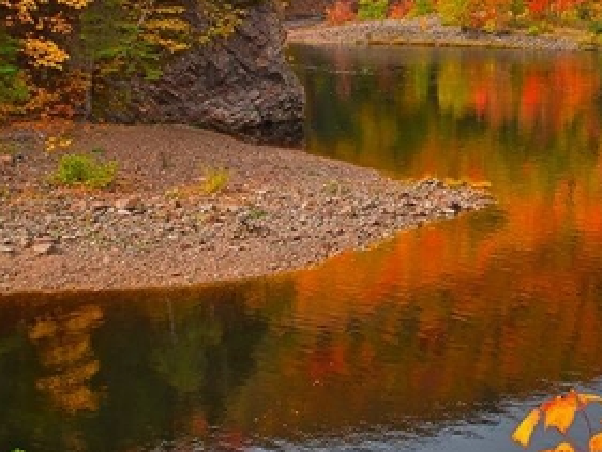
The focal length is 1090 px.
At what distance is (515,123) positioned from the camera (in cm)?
3913

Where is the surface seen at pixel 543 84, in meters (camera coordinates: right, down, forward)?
(11.45, -6.73, 50.54)

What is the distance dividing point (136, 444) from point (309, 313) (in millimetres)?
5139

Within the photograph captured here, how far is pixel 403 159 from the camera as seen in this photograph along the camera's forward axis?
106ft

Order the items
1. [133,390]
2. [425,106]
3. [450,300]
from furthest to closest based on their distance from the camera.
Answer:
1. [425,106]
2. [450,300]
3. [133,390]

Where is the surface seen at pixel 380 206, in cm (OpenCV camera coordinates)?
(187, -45, 2544)

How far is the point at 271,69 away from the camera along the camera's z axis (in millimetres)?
37974

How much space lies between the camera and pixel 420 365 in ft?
54.5

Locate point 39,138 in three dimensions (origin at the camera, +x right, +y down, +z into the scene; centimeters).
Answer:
(-668, -229, 2984)

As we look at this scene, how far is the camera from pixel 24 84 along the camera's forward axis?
98.7 ft

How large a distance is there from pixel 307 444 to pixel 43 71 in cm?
2085

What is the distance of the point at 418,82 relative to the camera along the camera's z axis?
172 ft

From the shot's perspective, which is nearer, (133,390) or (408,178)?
(133,390)

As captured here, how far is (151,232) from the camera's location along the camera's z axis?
23282 millimetres

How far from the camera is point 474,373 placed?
16288 mm

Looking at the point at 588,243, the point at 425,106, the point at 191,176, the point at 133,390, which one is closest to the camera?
the point at 133,390

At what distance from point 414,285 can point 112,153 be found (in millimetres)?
12066

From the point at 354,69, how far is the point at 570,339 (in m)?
41.8

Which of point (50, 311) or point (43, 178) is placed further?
point (43, 178)

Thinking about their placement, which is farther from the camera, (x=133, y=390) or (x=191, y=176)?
(x=191, y=176)

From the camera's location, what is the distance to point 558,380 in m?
15.6

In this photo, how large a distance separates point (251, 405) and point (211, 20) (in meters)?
22.8

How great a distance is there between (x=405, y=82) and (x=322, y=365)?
37.1m
